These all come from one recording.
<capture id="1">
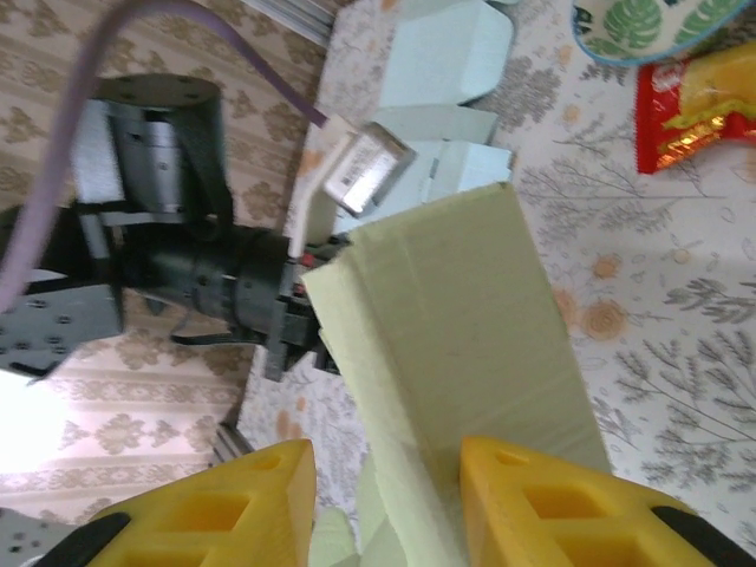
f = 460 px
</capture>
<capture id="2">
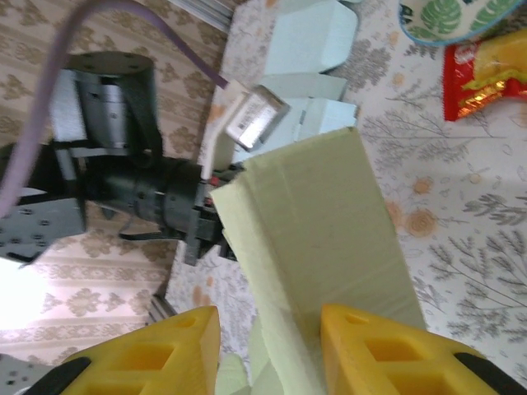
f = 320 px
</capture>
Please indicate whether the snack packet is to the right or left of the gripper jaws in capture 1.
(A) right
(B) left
A
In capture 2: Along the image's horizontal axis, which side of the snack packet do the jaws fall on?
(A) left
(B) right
A
